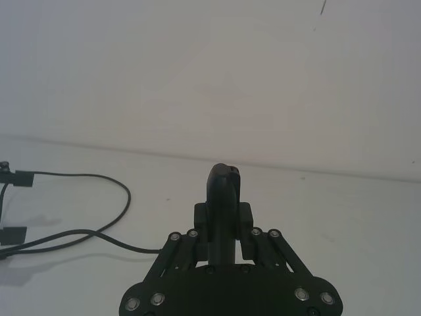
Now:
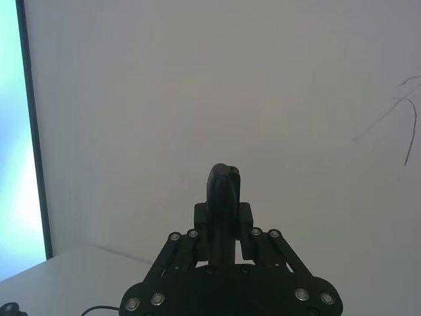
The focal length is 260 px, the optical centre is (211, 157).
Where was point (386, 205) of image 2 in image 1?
[304, 54]
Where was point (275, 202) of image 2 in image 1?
[205, 60]
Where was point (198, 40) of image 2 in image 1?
out of view
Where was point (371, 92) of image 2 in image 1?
out of view
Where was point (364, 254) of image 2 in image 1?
[282, 105]
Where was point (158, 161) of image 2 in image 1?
[72, 20]
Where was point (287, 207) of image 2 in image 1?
[217, 64]
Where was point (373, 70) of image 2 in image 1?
out of view
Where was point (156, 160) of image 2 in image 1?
[68, 18]
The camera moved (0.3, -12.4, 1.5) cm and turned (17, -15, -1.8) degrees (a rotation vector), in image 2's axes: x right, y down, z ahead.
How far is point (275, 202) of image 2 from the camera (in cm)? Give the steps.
Match in image 1: (205, 60)
Lens distortion: small
Without the rotation = (205, 60) rotated by (-17, 15, 1.8) degrees = (275, 141)
Shift in y = 141 - 202 = -61 px
Pixels from centre = 141 - 157 = -16 px
Depth = (focal length × move down - pixels from centre × move ahead) / shift = (260 × (-12.4) - (-16) × 1.5) / (-61) = (-3224 - (-24)) / (-61) = -3200 / (-61) = 52.5 cm
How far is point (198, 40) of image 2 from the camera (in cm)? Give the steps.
Match in image 1: out of view, so can't triangulate
Estimated depth ≈ 52.7 cm
